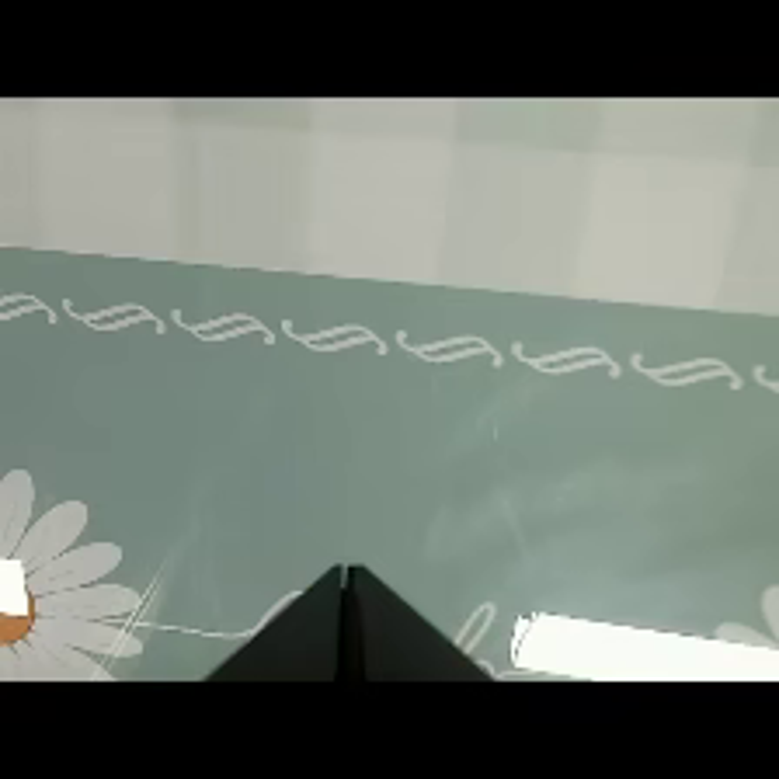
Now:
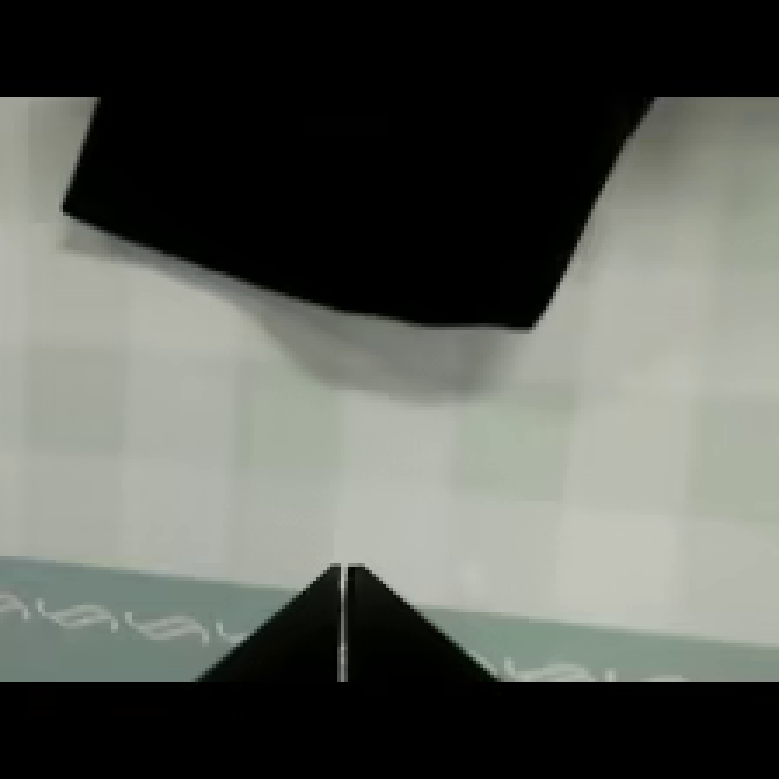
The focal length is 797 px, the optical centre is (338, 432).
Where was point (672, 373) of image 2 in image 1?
out of view
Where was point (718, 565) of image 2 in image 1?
[754, 274]
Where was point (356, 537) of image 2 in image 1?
[336, 257]
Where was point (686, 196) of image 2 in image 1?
out of view
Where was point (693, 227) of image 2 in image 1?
out of view
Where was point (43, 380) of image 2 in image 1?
out of view
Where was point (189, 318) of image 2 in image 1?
out of view
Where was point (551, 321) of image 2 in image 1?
out of view
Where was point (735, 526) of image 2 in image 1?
out of view
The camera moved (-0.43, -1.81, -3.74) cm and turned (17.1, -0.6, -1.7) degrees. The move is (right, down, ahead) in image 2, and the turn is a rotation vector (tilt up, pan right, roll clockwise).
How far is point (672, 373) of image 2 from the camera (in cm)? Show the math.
Match in image 1: out of view, so can't triangulate
Estimated depth ≈ 28.4 cm
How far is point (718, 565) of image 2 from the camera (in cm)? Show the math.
Match in image 1: (754, 274)
Lens distortion: small
With the camera's turn undone = (754, 274) rotated by (-17.1, 0.6, 1.7) degrees = (761, 526)
Parallax in x = 761 − 718 = 43 px
Pixels from centre = 761 − 338 = 423 px
Depth = (focal length × move right − pixels from centre × move ahead) ÷ parallax = (797 × (-0.43) − 423 × (-3.74)) ÷ 43 = (-342.71 − (-1582.02)) ÷ 43 = 1239.31 ÷ 43 = 28.8 cm
